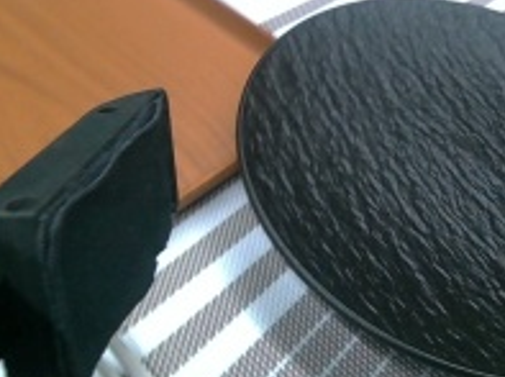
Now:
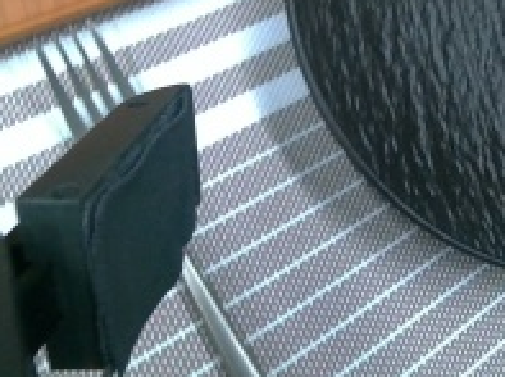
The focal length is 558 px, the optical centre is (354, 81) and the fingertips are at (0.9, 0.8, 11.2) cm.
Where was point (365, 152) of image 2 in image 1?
[373, 317]
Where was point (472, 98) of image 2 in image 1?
[459, 239]
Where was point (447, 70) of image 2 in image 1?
[424, 222]
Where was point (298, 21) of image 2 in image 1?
[269, 218]
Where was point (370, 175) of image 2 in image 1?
[386, 338]
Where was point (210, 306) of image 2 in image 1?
out of view
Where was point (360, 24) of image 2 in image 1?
[328, 206]
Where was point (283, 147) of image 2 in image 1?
[294, 355]
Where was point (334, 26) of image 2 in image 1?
[304, 214]
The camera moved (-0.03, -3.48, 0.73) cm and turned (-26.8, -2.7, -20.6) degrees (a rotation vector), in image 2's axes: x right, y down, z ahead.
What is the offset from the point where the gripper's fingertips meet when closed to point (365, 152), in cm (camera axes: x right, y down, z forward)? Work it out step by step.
Match in image 1: (373, 317)
Lens distortion: small
With the camera's turn undone = (373, 317) rotated by (26.8, 2.7, 20.6) degrees = (364, 45)
Shift in y = 45 − 152 = -107 px
Pixels from centre = 45 − 81 = -36 px
Depth = (focal length × move down − pixels from centre × move ahead) ÷ shift = (558 × (-3.48) − (-36) × 0.73) ÷ (-107) = (-1941.84 − (-26.28)) ÷ (-107) = -1915.56 ÷ (-107) = 17.9 cm
Right of the camera = (x − centre x) × depth ÷ focal length = (365 − 354) × 17.9 ÷ 558 = 0.4 cm
Down from the camera = (y − centre y) × depth ÷ focal length = (152 − 81) × 17.9 ÷ 558 = 2.3 cm
Offset = (right, down, depth) − fingertips = (0.4, 2.3, 17.9) − (0.9, 0.8, 11.2) = (-0.5, 1.5, 6.7) cm
Between the fingers? no
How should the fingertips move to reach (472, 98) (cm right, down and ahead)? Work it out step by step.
Match in image 1: (459, 239)
Lens distortion: small
With the camera's turn undone = (459, 239) rotated by (26.8, 2.7, 20.6) degrees = (468, 9)
Shift in y = 9 − 98 = -89 px
Pixels from centre = 9 − 81 = -72 px
Depth = (focal length × move down − pixels from centre × move ahead) ÷ shift = (558 × (-3.48) − (-72) × 0.73) ÷ (-89) = (-1941.84 − (-52.56)) ÷ (-89) = -1889.28 ÷ (-89) = 21.2 cm
Right of the camera = (x − centre x) × depth ÷ focal length = (472 − 354) × 21.2 ÷ 558 = 4.5 cm
Down from the camera = (y − centre y) × depth ÷ focal length = (98 − 81) × 21.2 ÷ 558 = 0.6 cm
Offset = (right, down, depth) − fingertips = (4.5, 0.6, 21.2) − (0.9, 0.8, 11.2) = (3.6, -0.2, 10.0) cm
Between the fingers? no
